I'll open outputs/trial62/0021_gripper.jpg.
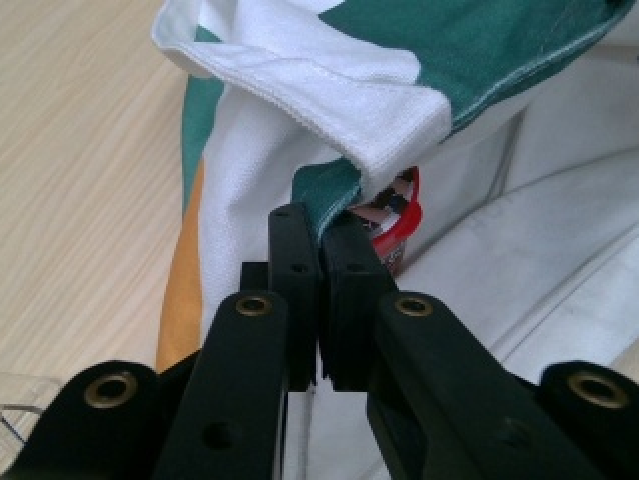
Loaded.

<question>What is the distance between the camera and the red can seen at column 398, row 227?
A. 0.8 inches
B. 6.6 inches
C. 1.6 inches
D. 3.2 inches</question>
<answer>B</answer>
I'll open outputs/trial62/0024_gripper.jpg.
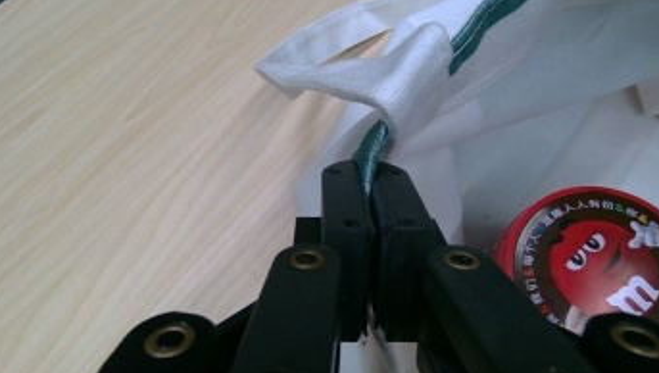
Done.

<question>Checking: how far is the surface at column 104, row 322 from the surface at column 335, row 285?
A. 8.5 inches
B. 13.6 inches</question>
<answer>A</answer>
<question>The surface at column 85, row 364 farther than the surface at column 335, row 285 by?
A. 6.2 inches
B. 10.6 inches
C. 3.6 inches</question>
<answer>A</answer>
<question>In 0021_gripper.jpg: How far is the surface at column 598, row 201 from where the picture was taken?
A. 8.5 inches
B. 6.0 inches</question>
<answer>A</answer>
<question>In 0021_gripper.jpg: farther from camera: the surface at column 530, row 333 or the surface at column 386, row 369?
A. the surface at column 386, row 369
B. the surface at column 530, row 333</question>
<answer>B</answer>
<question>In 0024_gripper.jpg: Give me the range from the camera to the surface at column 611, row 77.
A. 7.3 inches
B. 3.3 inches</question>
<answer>A</answer>
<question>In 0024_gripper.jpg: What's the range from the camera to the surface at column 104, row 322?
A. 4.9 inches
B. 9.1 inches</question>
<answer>B</answer>
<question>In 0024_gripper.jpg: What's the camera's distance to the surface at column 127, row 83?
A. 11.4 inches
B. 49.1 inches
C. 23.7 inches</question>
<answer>A</answer>
